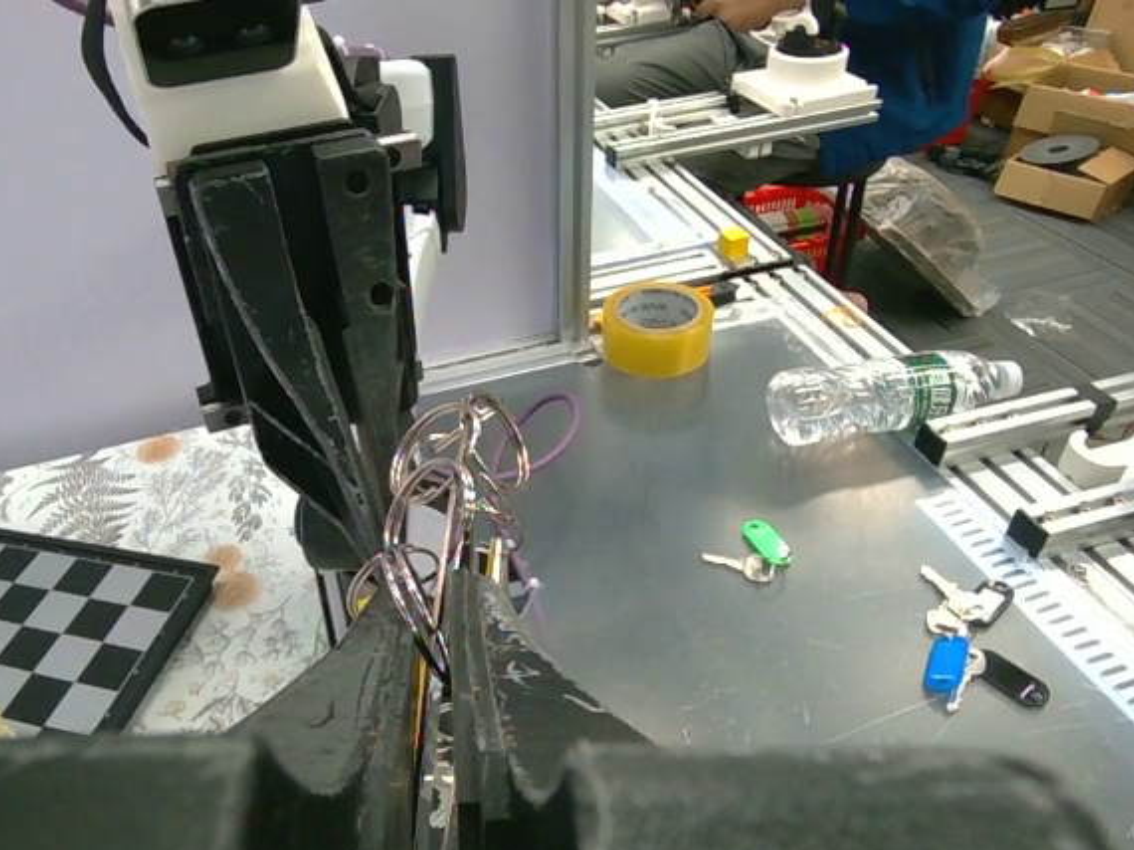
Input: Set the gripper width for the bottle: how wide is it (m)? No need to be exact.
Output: 0.06 m.
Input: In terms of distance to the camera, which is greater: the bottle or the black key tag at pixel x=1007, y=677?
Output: The bottle.
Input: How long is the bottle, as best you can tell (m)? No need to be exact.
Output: 0.22 m.
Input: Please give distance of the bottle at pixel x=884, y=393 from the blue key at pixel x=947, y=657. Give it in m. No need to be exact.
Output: 0.24 m.
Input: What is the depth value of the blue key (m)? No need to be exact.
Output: 0.56 m.
